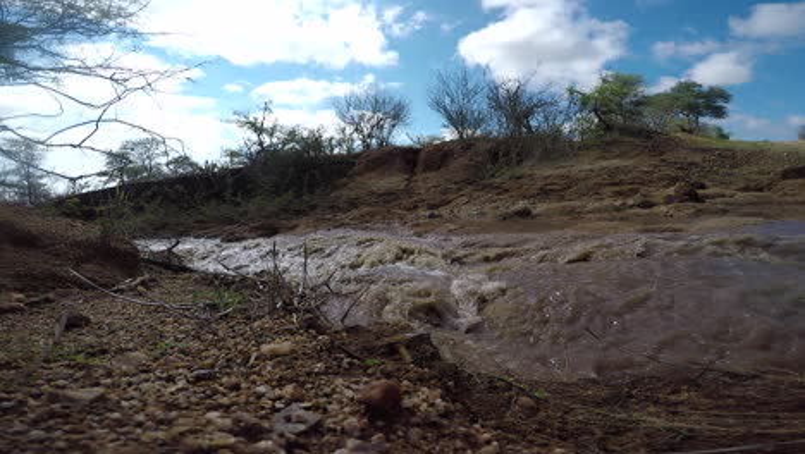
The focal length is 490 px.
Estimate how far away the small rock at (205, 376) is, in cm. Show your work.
Endpoints: (188, 378), (218, 371)
Real span ≈ 12.1 cm
Span in the image = √((218 - 188)² + (378 - 371)²) = 31 px
Depth = focal length × real span / span in the image = 490 × 12.1 / 31 = 191.3 cm
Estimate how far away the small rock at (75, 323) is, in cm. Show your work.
Endpoints: (62, 327), (91, 319)
Real span ≈ 15.8 cm
Span in the image = √((91 - 62)² + (327 - 319)²) = 30 px
Depth = focal length × real span / span in the image = 490 × 15.8 / 30 = 258.1 cm
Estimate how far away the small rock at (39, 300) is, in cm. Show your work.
Endpoints: (25, 303), (53, 297)
Real span ≈ 19.9 cm
Span in the image = √((53 - 25)² + (303 - 297)²) = 29 px
Depth = focal length × real span / span in the image = 490 × 19.9 / 29 = 336.2 cm
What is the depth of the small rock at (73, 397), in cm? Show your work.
Endpoints: (47, 398), (105, 396)
Real span ≈ 17.5 cm
Span in the image = √((105 - 47)² + (398 - 396)²) = 58 px
Depth = focal length × real span / span in the image = 490 × 17.5 / 58 = 147.8 cm
